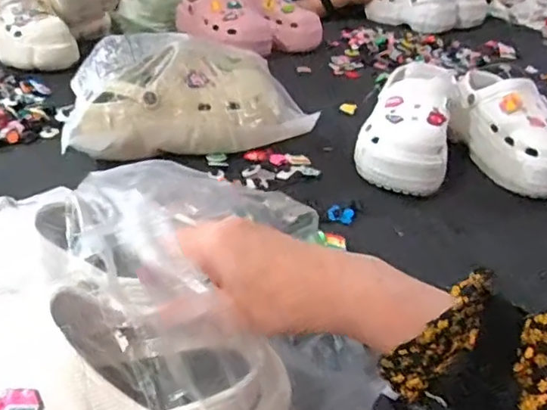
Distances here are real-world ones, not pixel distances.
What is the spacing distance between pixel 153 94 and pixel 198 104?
0.194 ft

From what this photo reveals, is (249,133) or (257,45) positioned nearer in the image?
(249,133)

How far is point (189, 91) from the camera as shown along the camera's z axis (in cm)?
71.3

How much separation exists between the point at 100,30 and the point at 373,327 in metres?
1.086

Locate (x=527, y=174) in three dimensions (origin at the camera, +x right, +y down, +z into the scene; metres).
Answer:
(0.321, -0.039, 0.706)

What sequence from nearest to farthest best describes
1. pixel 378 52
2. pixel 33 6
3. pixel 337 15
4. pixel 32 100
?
pixel 32 100
pixel 33 6
pixel 378 52
pixel 337 15

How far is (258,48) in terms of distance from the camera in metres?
1.108

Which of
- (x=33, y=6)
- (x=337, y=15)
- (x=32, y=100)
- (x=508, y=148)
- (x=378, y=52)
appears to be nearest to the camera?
(x=508, y=148)

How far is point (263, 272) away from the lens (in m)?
0.298

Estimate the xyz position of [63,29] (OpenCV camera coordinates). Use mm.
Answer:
(-385, -322, 998)

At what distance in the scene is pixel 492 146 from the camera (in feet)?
2.458

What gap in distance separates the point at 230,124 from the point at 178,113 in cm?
7.0

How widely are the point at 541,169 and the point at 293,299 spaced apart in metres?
0.525

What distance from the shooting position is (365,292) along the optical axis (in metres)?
0.297

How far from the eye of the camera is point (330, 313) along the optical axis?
0.980ft

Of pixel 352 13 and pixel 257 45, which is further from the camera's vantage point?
pixel 352 13

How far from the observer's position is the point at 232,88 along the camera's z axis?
73.8 centimetres

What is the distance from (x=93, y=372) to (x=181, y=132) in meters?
0.460

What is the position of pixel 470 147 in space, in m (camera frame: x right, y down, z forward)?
(0.290, -0.084, 0.820)

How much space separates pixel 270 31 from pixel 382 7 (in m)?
0.515

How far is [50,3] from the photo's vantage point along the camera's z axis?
1050mm

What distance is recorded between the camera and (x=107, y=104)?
0.673 meters

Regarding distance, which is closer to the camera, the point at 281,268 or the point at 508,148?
the point at 281,268
